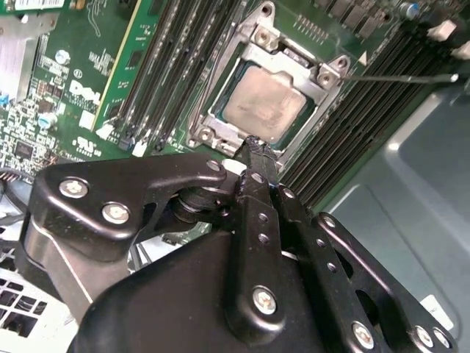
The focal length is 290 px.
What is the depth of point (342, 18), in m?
0.16
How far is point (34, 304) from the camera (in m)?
0.22
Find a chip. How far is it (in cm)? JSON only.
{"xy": [23, 150], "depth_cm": 20.7}
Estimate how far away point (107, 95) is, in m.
0.15
